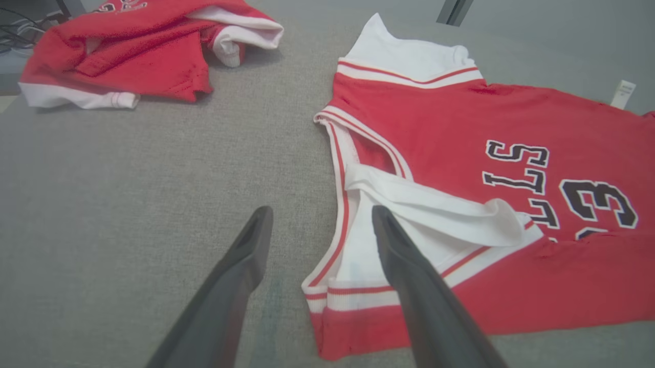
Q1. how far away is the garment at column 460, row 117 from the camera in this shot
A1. 23.7 centimeters.

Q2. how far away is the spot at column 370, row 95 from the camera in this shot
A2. 23.8 centimeters.

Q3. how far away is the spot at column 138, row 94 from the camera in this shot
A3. 21.4 centimeters.

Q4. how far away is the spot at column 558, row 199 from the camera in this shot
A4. 20.4 centimeters.

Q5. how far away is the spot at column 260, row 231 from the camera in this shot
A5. 9.0 centimeters.

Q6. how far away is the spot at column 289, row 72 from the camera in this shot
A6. 25.4 centimeters.

